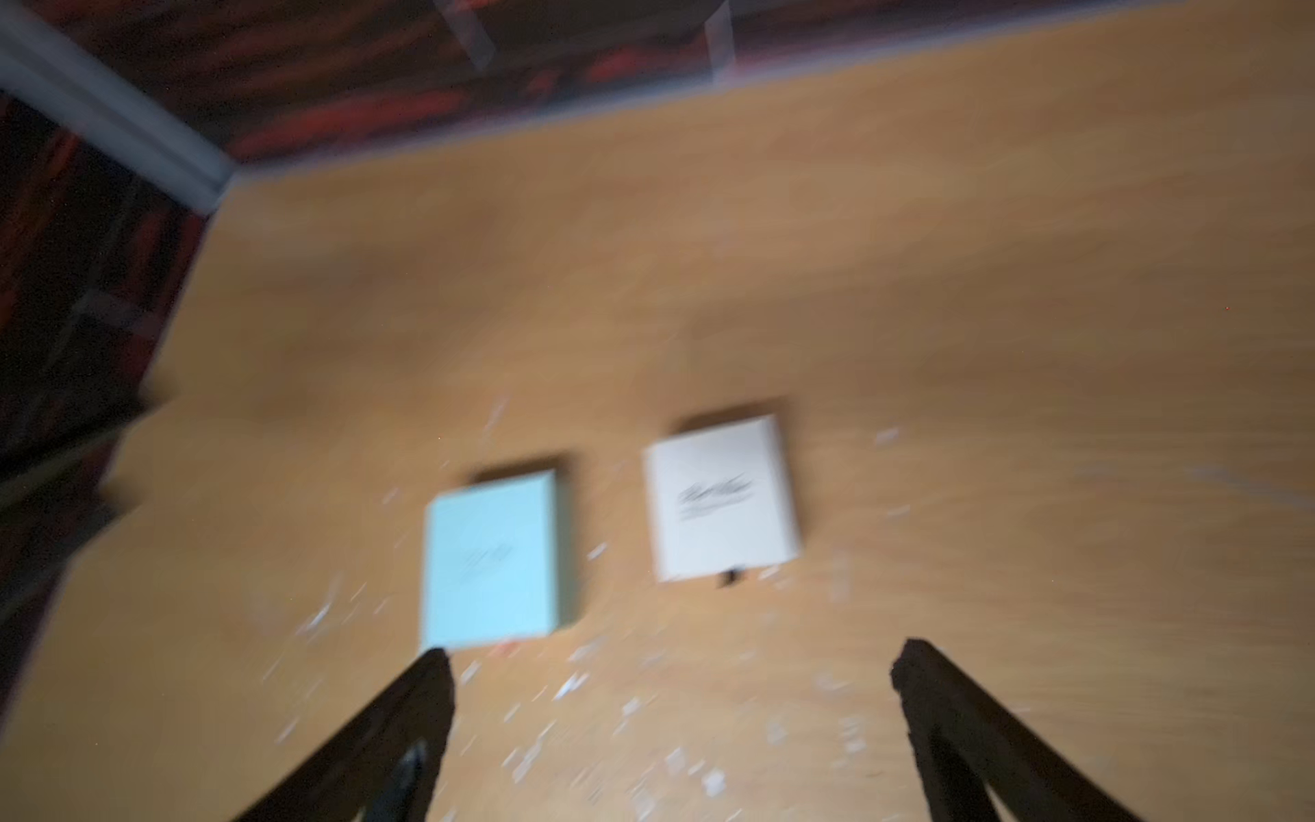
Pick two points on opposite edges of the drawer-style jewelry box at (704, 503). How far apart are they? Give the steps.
Actual size ≈ 8.7 cm
Edges: (649, 513), (792, 488)
Size in pixels = √((792 - 649)² + (513 - 488)²) = 145 px
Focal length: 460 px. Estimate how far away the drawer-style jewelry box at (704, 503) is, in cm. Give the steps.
Distance = focal length × actual size / size in pixels = 460 × 8.7 / 145 = 27.6 cm
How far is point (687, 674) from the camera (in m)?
0.285
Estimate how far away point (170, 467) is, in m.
0.453
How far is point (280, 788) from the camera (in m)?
0.065
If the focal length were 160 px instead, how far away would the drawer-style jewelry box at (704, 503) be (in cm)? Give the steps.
Distance = focal length × actual size / size in pixels = 160 × 8.7 / 145 = 9.6 cm
